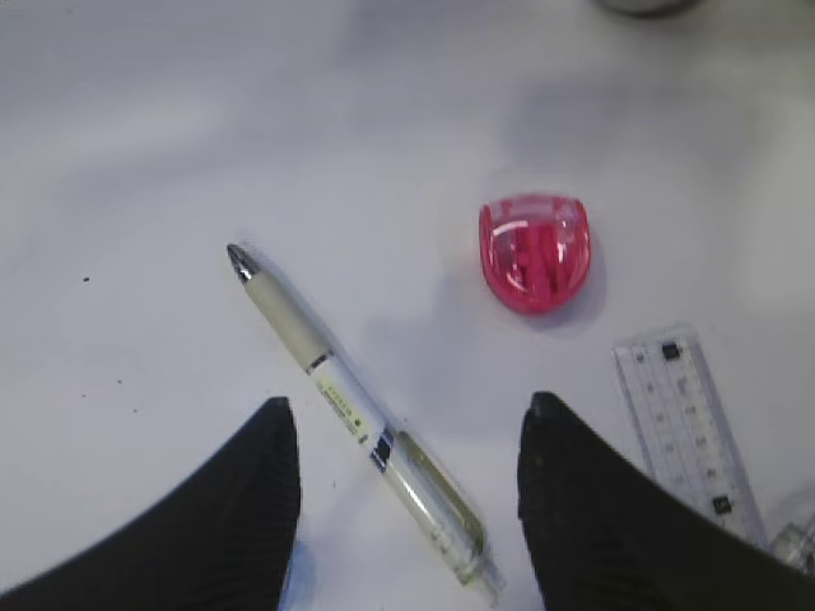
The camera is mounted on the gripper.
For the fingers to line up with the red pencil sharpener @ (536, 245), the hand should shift 48 mm right.
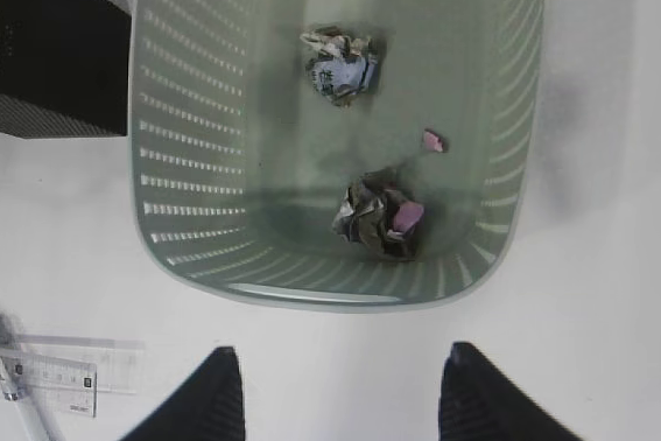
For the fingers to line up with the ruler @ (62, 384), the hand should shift 158 mm left.
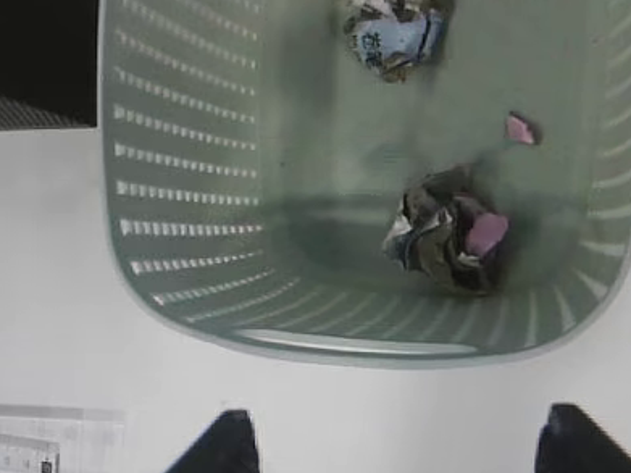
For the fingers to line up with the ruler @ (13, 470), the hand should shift 157 mm left.
